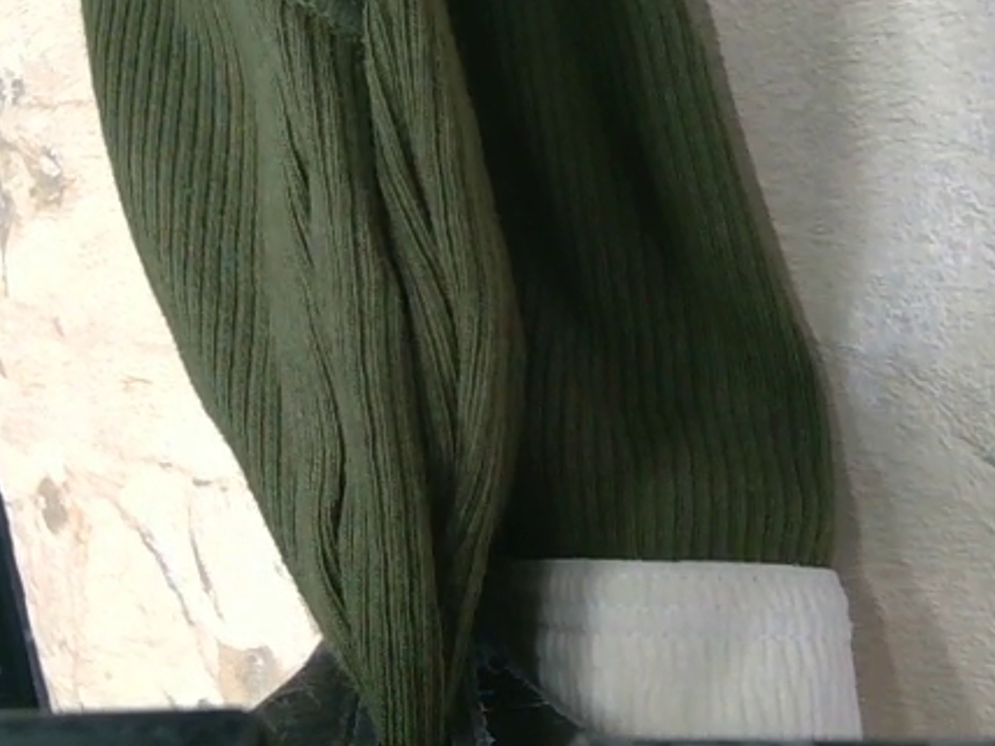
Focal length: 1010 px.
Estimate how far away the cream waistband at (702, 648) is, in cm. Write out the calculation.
Real size ≈ 3.7 cm
Endpoints: (514, 648), (852, 648)
Apparent size = 852 − 514 = 338 px
Depth = focal length × real size / apparent size = 1010 × 3.7 / 338 = 11.1 cm
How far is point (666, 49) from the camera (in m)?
0.116
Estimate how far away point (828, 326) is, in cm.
11.5
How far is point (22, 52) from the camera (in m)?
0.210
